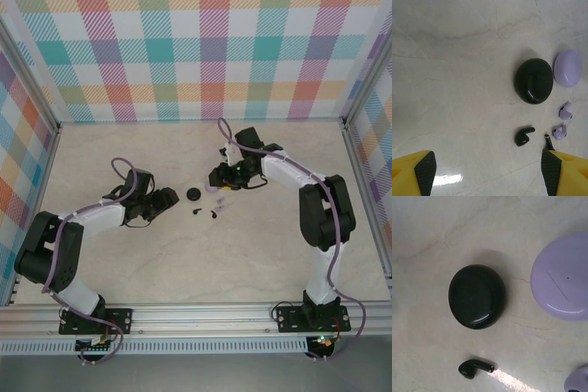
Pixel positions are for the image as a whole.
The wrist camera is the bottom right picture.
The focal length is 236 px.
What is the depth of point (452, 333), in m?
0.219
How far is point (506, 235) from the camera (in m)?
0.169
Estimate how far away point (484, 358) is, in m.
0.198
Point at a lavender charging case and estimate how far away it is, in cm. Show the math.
Pixel: (579, 275)
Edges: (578, 234), (578, 320)
Size in the image = 320 - 234 = 86 px
Physical size ≈ 4.6 cm
Depth = focal length * physical size / size in the image = 236 * 4.6 / 86 = 12.6 cm
